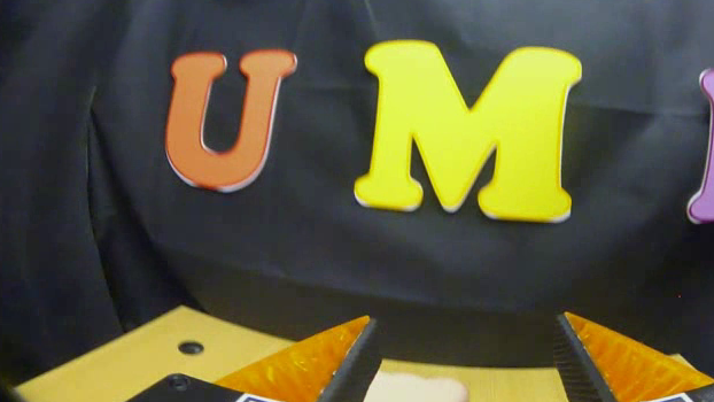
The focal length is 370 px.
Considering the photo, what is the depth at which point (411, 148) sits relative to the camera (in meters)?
0.53

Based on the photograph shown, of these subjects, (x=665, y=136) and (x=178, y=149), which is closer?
(x=665, y=136)

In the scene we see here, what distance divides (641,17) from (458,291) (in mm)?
591

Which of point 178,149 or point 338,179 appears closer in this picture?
point 338,179

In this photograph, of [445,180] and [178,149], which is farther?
[178,149]

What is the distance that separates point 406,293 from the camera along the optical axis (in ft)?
1.83

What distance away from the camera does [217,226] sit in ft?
2.15

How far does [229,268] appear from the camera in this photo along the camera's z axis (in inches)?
26.09

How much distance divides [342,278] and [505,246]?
26.7 cm

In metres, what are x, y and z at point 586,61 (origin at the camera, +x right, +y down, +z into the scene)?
(0.327, -0.236, 0.421)

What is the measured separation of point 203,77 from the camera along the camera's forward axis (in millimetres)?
648

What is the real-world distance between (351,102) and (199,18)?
0.46m

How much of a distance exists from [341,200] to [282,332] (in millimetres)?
325

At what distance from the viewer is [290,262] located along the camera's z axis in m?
0.62

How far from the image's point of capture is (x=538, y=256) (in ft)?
1.59

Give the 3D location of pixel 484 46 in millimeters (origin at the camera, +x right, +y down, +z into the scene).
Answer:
(179, -262, 471)

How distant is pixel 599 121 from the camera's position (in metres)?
0.43

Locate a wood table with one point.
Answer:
[111,373]
